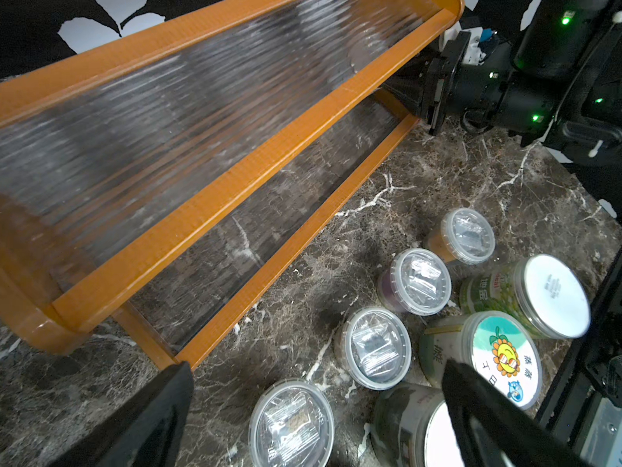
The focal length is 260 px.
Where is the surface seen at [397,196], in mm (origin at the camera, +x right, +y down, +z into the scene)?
(134, -54, 399)

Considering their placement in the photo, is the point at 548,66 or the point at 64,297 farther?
the point at 548,66

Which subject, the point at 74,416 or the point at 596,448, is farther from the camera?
the point at 596,448

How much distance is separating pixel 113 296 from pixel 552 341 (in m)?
0.526

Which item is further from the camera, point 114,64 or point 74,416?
point 74,416

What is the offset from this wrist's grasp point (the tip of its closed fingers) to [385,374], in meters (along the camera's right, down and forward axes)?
(0.067, 0.077, 0.152)

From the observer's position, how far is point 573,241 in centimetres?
45.8

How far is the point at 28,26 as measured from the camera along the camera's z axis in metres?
0.328

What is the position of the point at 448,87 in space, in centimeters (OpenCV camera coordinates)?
(16.3, -16.1, 29.9)

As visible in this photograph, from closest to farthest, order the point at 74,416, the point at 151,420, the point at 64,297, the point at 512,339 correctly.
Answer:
1. the point at 151,420
2. the point at 64,297
3. the point at 74,416
4. the point at 512,339

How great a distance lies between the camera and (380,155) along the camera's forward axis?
0.402 meters

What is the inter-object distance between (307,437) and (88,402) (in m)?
0.196

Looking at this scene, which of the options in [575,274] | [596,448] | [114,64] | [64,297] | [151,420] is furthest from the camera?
[575,274]

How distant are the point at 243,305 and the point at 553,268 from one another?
13.76 inches

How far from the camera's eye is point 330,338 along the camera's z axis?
0.307 m

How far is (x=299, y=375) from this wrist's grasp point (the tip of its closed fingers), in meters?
0.213

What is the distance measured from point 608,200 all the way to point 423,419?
0.702m

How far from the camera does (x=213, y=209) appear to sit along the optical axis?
0.157m

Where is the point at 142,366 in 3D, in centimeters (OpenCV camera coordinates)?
(-16.1, 11.9, 25.8)

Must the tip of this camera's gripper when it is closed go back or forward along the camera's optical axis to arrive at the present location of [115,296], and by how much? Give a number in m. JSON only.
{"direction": "forward", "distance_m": 0.038}

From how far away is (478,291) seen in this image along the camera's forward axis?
0.335m

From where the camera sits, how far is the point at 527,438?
62 millimetres

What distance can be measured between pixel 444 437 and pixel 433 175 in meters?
0.348

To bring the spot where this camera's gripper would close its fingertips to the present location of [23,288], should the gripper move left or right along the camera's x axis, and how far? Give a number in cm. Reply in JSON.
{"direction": "left", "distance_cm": 13.1}

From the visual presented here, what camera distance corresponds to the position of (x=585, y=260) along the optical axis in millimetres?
448

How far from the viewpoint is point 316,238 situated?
0.345m

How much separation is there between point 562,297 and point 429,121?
0.253 meters
